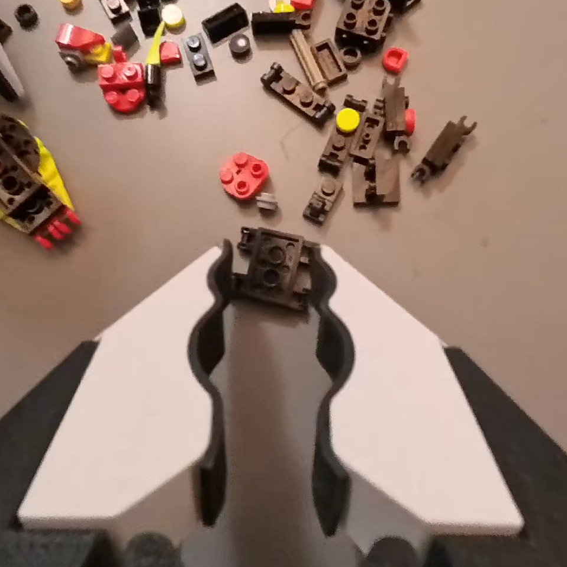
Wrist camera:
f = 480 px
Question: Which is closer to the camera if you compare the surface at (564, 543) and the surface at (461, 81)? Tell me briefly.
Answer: The surface at (564, 543).

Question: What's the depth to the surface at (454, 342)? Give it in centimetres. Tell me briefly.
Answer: It's 16.2cm away.

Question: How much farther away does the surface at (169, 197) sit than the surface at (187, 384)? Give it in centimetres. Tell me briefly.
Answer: Depth difference is 9.0cm.

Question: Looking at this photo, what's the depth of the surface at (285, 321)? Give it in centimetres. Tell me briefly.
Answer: About 16.5cm.

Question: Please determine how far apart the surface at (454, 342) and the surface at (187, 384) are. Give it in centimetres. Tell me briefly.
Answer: I get 10.9cm.

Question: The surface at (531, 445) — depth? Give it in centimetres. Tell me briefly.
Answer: About 7.4cm from the camera.

